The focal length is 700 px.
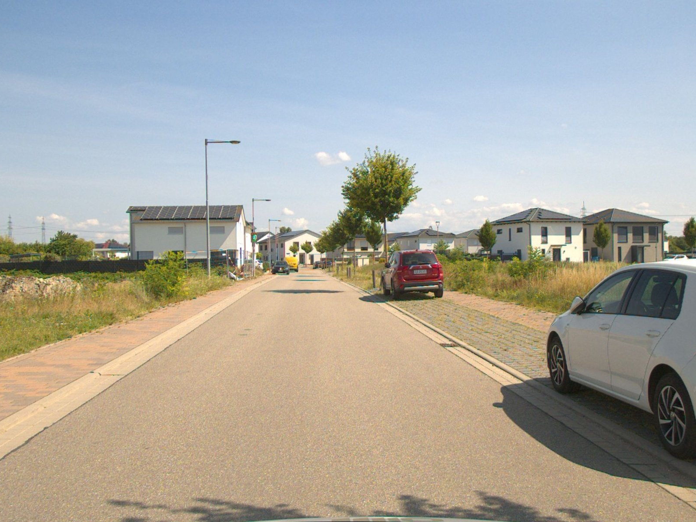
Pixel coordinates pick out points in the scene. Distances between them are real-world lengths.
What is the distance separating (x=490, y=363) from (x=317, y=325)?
623cm

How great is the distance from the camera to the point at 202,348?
11.9 m

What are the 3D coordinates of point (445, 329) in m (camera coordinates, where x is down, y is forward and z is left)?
(1.39, 14.80, -2.05)

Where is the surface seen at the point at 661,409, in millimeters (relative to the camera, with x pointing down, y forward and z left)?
(1188, 5888, -2627)

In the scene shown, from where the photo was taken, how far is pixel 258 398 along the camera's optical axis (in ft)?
25.2

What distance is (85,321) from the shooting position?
48.3ft

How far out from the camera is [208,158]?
3184 cm

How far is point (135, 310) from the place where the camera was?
18458mm

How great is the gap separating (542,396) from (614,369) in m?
1.28

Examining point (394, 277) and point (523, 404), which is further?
point (394, 277)

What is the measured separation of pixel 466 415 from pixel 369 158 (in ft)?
82.3

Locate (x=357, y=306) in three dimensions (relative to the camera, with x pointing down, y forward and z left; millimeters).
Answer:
(1366, 22134, -315)

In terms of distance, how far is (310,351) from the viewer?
38.2 feet

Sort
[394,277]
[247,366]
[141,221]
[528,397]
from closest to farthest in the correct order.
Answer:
[528,397] < [247,366] < [394,277] < [141,221]

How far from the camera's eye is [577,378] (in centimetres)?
768

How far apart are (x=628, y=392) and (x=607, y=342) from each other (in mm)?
527

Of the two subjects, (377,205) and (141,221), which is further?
(141,221)

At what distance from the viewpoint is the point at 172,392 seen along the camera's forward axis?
26.1 ft

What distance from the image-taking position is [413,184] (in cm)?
3079

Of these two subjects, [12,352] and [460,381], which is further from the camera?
[12,352]

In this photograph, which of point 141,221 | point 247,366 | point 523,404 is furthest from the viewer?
point 141,221

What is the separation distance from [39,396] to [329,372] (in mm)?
3548

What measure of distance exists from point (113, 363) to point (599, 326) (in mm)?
6674
